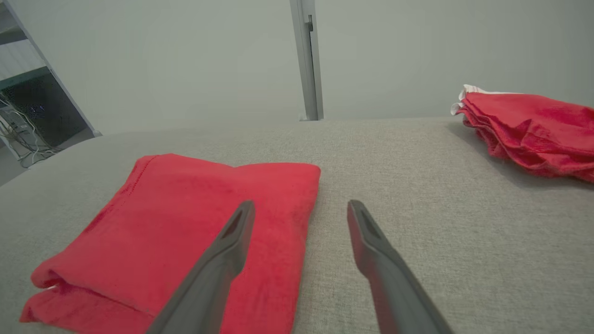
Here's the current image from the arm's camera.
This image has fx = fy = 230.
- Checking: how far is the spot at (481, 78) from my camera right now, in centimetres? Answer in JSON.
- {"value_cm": 52.5}
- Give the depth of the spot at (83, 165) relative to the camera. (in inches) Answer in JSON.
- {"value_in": 15.4}
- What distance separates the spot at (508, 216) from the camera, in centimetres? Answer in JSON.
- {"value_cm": 18.2}
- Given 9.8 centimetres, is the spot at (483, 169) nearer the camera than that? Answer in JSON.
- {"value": false}
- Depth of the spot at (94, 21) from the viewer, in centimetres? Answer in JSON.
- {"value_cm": 69.0}
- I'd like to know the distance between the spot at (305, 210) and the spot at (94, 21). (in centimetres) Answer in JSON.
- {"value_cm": 98.5}
